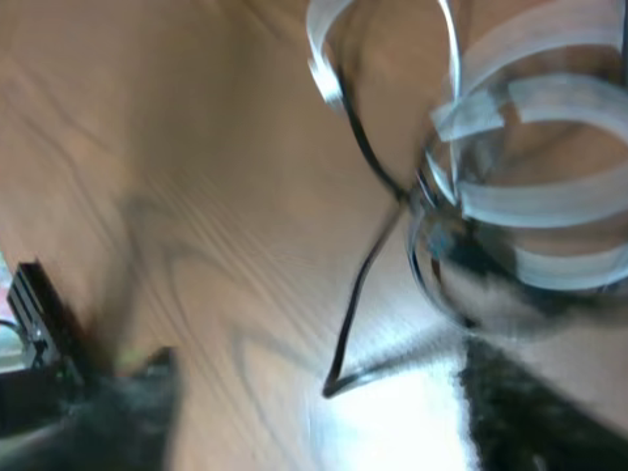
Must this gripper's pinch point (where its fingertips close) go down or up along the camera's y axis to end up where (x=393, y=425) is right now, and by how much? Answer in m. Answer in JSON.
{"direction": "down", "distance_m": 0.081}

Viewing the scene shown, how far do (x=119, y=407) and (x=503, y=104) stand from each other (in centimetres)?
23.5

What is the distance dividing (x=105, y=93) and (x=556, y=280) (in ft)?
1.62

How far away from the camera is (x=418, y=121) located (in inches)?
10.27

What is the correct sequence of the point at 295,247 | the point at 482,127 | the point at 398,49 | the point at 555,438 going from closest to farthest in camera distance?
the point at 555,438 < the point at 482,127 < the point at 398,49 < the point at 295,247

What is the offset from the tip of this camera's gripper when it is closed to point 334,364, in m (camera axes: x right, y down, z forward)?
(0.014, 0.052, 0.189)

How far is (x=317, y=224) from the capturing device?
0.30 meters

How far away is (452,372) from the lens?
23.9 cm

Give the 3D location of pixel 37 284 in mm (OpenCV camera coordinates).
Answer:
(-351, 62, 533)

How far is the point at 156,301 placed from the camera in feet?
1.32

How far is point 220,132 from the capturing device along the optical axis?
0.37 metres

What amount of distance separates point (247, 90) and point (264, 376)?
22.8 cm

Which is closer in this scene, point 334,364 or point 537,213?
point 537,213

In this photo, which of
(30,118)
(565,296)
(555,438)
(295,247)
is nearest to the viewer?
(555,438)

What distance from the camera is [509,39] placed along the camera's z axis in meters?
0.23

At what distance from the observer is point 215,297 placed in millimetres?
356

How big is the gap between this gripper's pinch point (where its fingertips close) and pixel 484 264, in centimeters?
16.8

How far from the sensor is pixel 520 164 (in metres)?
0.23

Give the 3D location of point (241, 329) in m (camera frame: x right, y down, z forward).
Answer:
(-0.057, 0.074, 0.337)

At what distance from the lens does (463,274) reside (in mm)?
239

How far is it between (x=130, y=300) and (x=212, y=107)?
0.691 feet

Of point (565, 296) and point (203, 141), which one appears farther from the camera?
point (203, 141)

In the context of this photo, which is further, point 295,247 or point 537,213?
point 295,247

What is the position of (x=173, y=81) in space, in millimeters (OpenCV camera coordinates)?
(-137, -150, 412)

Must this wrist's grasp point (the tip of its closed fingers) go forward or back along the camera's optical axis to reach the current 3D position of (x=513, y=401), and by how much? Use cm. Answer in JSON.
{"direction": "back", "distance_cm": 2.1}

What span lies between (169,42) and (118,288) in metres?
0.26

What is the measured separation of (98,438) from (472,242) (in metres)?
0.21
